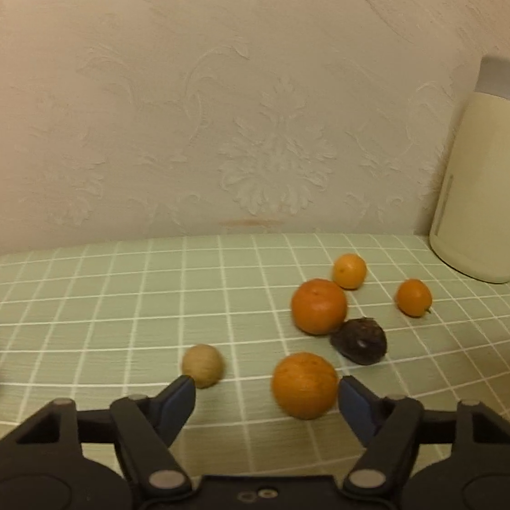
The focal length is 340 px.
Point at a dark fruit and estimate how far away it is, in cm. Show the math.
Location: (359, 342)
Edges: (343, 323), (381, 360)
Size in pixels = sqrt((381 - 343)^2 + (360 - 323)^2) = 53 px
Real size ≈ 3.8 cm
Distance = focal length * real size / size in pixels = 340 * 3.8 / 53 = 24.4 cm
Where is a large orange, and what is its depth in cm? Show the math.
Location: (305, 385)
Edges: (299, 419), (308, 353)
Size in pixels = sqrt((308 - 299)^2 + (419 - 353)^2) = 67 px
Real size ≈ 3.8 cm
Distance = focal length * real size / size in pixels = 340 * 3.8 / 67 = 19.3 cm
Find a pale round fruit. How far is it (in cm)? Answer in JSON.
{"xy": [203, 366], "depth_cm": 20.0}
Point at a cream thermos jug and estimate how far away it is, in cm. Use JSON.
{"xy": [499, 174], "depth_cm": 28.0}
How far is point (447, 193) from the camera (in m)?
0.351
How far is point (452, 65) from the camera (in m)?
0.314
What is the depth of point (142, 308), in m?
0.269
